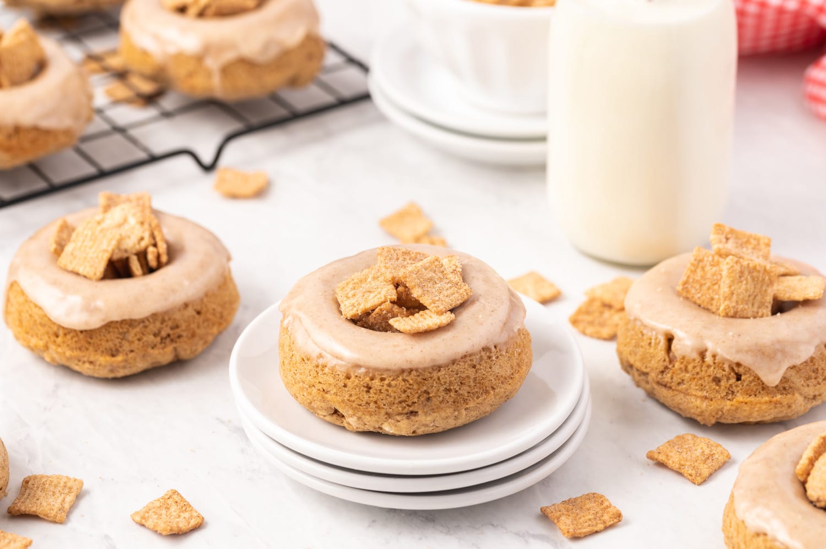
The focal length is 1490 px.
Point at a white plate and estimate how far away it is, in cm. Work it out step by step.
Position in the image: (420, 450)
Endpoints: (242, 408), (571, 408)
Size in the image = 571 - 242 = 329 px
Physical size ≈ 10.0 cm
Distance from the camera = focal length × physical size / size in the image = 1490 × 10.0 / 329 = 45.3 cm
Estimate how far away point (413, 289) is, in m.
0.45
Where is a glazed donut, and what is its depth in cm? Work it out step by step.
Position in the image: (400, 359)
Endpoints: (281, 357), (531, 354)
Size in the image = √((531 - 281)² + (357 - 354)²) = 250 px
Physical size ≈ 7.5 cm
Distance from the camera = focal length × physical size / size in the image = 1490 × 7.5 / 250 = 44.7 cm
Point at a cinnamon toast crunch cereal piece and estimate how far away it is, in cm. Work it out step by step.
Position in the image: (690, 456)
Endpoints: (645, 454), (728, 460)
Size in the image = √((728 - 645)² + (460 - 454)²) = 83 px
Physical size ≈ 2.6 cm
Distance from the camera = focal length × physical size / size in the image = 1490 × 2.6 / 83 = 46.7 cm
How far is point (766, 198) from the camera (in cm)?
61.1
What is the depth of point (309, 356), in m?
0.45
